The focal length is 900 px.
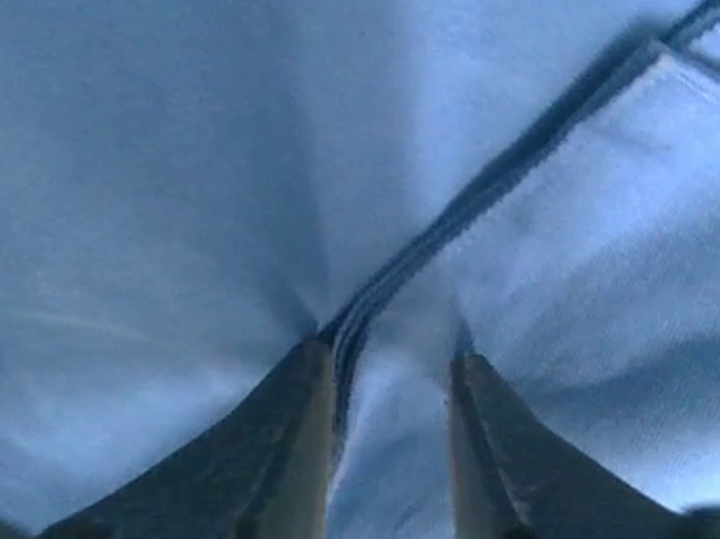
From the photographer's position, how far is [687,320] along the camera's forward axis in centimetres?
12.9

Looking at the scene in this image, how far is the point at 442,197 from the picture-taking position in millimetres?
119

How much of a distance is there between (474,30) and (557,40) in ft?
0.038

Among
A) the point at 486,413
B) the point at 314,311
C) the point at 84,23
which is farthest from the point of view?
the point at 314,311

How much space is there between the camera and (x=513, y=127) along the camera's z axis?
0.112 m

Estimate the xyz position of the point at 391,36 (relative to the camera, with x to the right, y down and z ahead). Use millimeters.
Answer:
(3, -25, 95)

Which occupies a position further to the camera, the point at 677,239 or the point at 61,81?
the point at 677,239

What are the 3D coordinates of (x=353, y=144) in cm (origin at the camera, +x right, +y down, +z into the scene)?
(-0.1, -1.5, 10.7)

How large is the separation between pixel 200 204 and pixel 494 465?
0.151 ft

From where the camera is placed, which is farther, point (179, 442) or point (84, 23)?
point (179, 442)

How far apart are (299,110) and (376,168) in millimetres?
15

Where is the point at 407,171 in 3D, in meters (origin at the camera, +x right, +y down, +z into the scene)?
(0.006, -0.012, 0.113)

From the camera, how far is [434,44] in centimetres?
9.8

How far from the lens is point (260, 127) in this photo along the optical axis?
3.97 inches

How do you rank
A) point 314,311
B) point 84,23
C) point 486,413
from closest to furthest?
1. point 84,23
2. point 486,413
3. point 314,311

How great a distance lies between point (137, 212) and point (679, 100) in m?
0.067

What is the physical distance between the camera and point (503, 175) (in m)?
0.118

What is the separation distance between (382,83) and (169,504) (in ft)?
0.164

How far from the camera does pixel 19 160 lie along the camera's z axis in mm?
95

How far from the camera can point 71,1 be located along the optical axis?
8.2cm

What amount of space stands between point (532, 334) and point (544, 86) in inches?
1.67

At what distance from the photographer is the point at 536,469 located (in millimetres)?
91

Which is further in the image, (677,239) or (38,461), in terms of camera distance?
(38,461)
